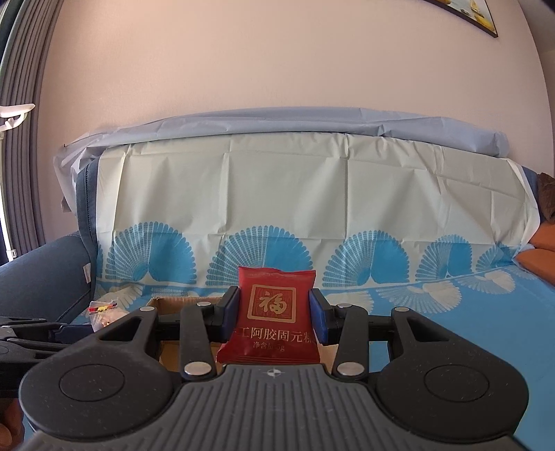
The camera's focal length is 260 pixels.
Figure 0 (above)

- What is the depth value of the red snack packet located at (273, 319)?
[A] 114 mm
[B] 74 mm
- A
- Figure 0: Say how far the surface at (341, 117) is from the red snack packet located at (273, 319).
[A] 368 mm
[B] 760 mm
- B
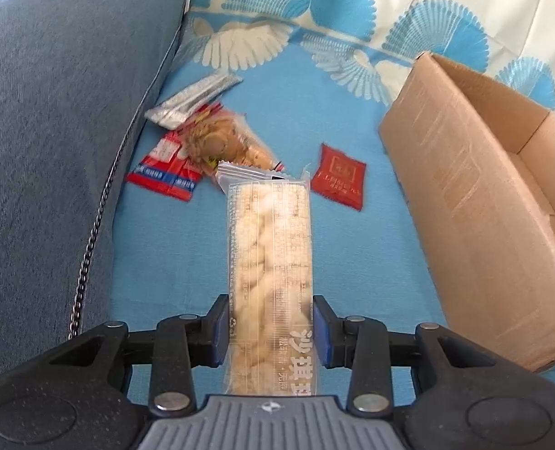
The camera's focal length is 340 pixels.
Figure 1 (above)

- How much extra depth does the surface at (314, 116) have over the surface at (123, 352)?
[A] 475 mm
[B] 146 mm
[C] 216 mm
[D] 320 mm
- D
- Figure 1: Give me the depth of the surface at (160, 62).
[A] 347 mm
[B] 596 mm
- A
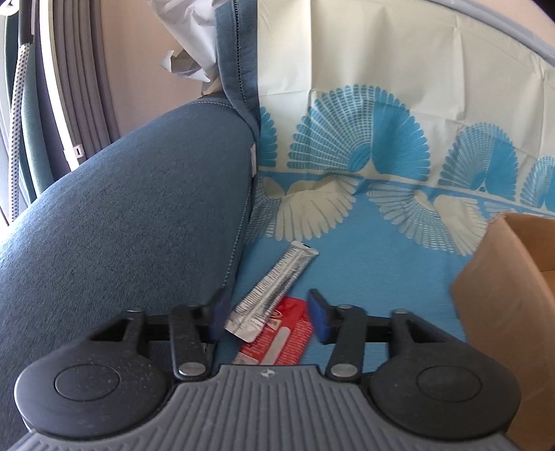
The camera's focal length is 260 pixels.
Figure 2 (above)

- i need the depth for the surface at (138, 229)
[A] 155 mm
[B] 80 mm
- A
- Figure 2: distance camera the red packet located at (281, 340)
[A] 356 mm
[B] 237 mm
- B
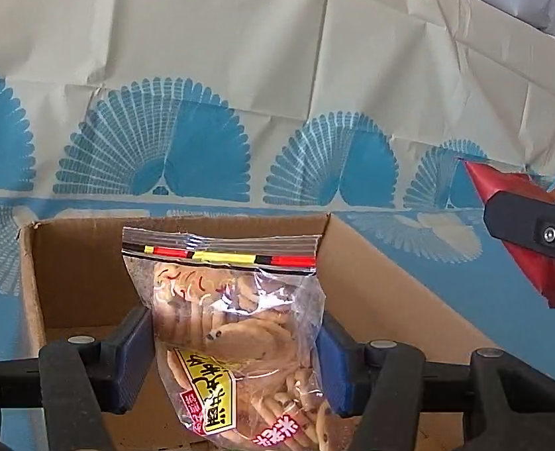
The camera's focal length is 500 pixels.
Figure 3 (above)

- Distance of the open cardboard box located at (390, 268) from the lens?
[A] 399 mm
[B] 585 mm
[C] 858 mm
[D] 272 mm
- A
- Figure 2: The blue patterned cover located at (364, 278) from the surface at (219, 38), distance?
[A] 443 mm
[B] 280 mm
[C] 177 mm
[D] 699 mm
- A
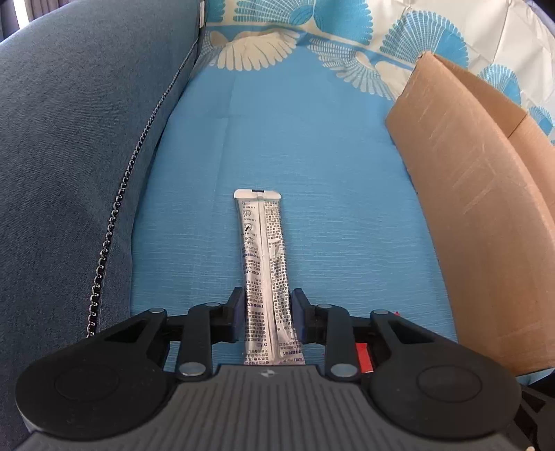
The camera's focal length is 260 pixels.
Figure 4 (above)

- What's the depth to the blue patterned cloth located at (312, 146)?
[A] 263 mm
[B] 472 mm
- A
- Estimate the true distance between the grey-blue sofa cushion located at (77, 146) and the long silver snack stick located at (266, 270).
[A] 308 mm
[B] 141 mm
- B
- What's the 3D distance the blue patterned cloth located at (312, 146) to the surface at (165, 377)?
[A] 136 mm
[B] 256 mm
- B
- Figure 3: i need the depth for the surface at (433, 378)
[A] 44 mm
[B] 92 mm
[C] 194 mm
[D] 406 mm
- B
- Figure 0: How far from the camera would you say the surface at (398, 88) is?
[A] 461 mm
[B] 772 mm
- B
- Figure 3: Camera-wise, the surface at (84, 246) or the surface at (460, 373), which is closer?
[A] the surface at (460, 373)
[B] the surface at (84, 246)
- A
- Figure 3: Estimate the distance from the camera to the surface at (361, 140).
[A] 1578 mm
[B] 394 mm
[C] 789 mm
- C
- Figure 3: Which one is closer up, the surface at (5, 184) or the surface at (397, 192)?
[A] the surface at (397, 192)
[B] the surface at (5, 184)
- B
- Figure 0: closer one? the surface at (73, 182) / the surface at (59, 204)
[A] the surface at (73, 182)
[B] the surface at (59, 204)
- A
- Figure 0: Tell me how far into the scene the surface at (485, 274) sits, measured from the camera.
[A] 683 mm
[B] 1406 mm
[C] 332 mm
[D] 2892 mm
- A
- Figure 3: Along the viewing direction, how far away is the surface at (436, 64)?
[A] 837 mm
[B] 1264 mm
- A
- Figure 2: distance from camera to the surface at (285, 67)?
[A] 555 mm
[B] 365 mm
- B
